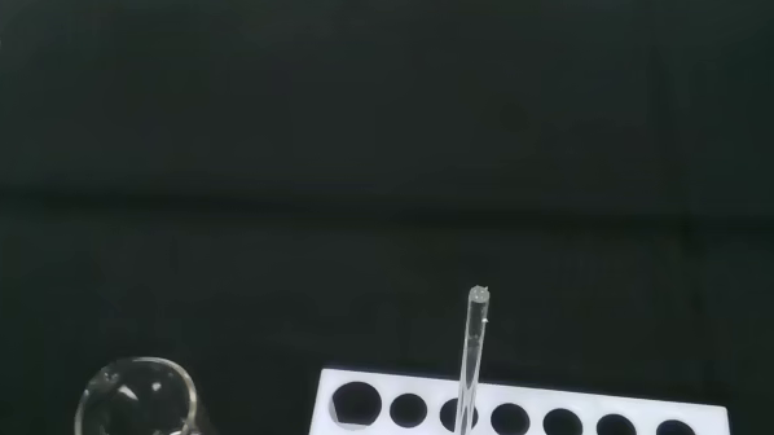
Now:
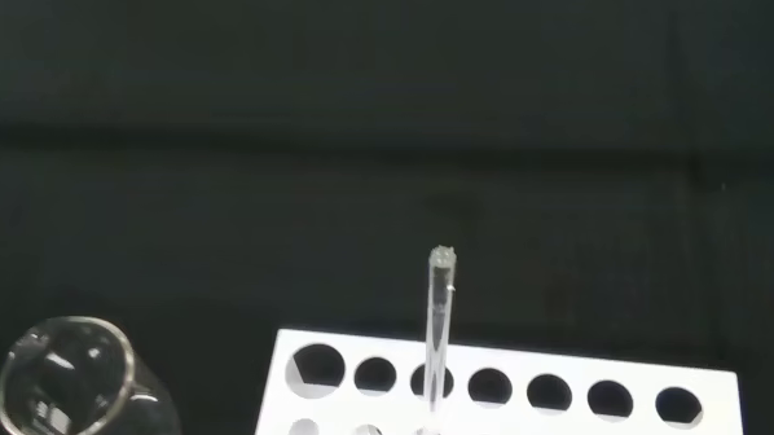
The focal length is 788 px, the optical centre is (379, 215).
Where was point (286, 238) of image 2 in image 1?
[320, 290]
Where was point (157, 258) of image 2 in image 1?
[203, 307]
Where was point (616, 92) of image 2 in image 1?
[615, 159]
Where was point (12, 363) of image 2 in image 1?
[87, 397]
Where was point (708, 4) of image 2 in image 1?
[696, 80]
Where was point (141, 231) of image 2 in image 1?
[188, 283]
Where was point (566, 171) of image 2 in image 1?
[571, 230]
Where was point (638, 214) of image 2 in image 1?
[638, 268]
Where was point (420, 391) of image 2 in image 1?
[449, 422]
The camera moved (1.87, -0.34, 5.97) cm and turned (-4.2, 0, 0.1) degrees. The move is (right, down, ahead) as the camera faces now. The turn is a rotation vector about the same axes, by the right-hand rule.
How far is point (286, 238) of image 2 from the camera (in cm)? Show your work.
Match in image 1: (320, 290)
Lens distortion: small
Without the rotation = (320, 290) rotated by (4.2, 0, -0.1) degrees = (320, 232)
Parallax in x = 320 - 286 = 34 px
Pixels from centre = 320 - 379 = -59 px
Depth = (focal length * move right - pixels from centre * move ahead) / parallax = (788 * 1.87 - (-59) * 5.97) / 34 = (1473.56 - (-352.23)) / 34 = 1825.79 / 34 = 53.7 cm
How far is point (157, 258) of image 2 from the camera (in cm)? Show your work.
Match in image 1: (203, 307)
Lens distortion: small
Without the rotation = (203, 307) rotated by (4.2, 0, -0.1) degrees = (204, 249)
Parallax in x = 204 - 157 = 47 px
Pixels from centre = 204 - 379 = -175 px
Depth = (focal length * move right - pixels from centre * move ahead) / parallax = (788 * 1.87 - (-175) * 5.97) / 47 = (1473.56 - (-1044.75)) / 47 = 2518.31 / 47 = 53.6 cm
